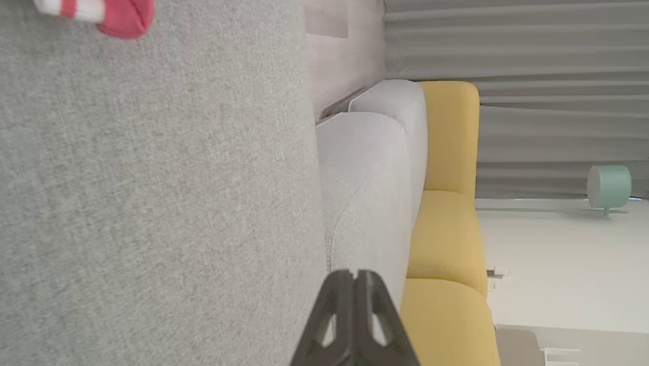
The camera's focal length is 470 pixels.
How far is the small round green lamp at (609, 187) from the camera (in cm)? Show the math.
True span ≈ 32.4 cm
Edges: (609, 165), (609, 214)
Apparent span = 214 − 165 = 49 px
Depth = focal length × true span ÷ apparent span = 470 × 32.4 ÷ 49 = 310.8 cm
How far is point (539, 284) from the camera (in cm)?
239.9
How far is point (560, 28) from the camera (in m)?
3.273
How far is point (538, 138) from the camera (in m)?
3.584
